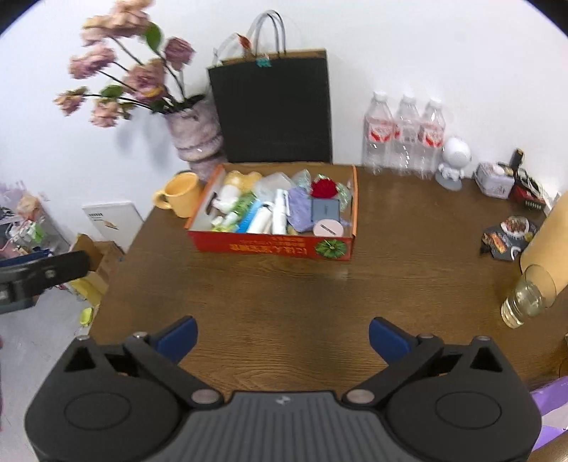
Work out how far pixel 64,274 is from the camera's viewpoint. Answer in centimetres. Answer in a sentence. In this image, the depth of pixel 64,274 is roughly 12.3 centimetres.
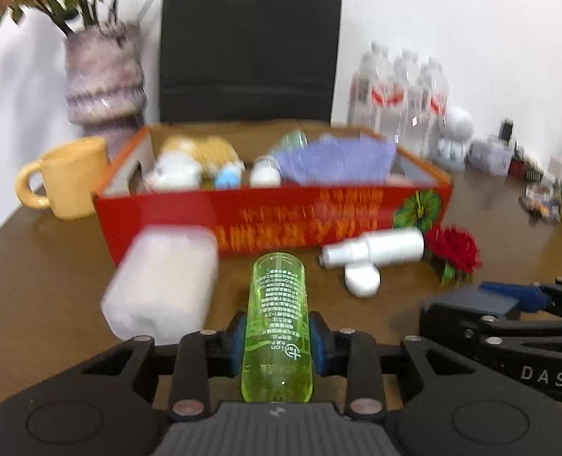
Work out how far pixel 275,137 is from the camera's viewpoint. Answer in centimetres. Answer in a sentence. In this image, the depth of pixel 275,137 is roughly 42.4 centimetres.
